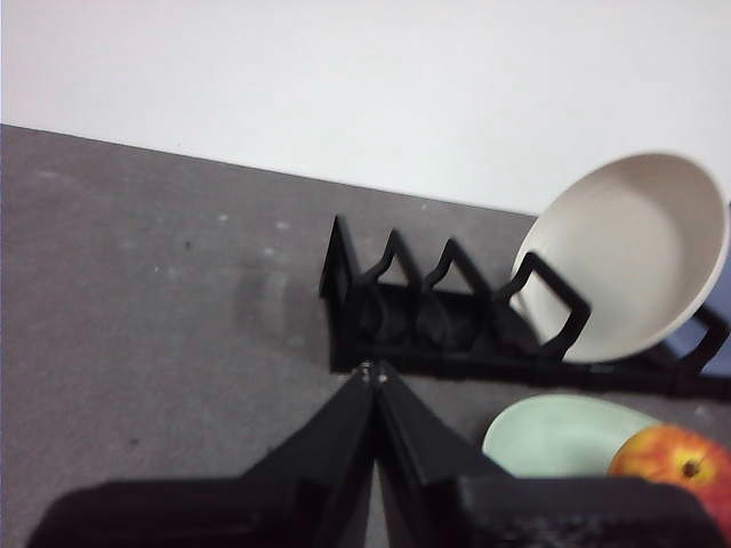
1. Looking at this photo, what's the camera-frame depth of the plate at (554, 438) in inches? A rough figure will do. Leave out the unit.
14
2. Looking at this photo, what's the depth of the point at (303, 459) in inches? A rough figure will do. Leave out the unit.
3
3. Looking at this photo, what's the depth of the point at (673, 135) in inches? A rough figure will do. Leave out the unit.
34
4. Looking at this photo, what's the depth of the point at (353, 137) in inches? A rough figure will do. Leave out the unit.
30
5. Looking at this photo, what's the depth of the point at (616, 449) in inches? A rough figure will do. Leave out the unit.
14
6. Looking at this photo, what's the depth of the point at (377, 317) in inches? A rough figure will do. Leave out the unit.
16
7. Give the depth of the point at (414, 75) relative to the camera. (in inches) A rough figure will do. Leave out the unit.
29
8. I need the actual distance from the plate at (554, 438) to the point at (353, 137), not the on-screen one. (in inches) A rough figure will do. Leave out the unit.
21
